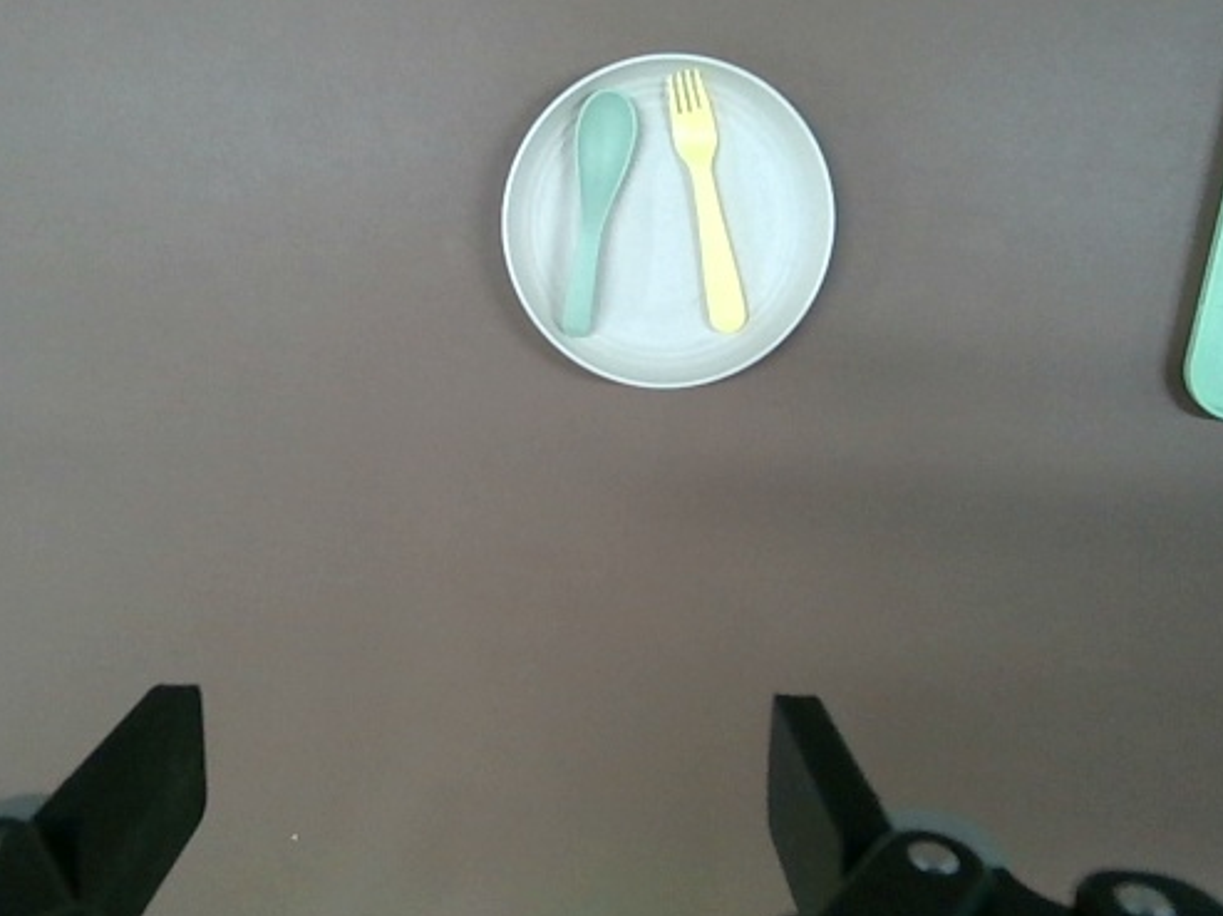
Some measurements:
Q: Relative to the photo, should the fork located at (693, 115) be pushed down or up so it arrives at the plate located at (653, 338)?
A: down
Q: Is the plate located at (653, 338) less than 19 in wide from edge to edge? (yes/no)
A: yes
Q: In the wrist camera image, which vertical direction is the plate located at (653, 338) from the grey-green spoon located at (609, 125)? Reply with down or up.
A: down
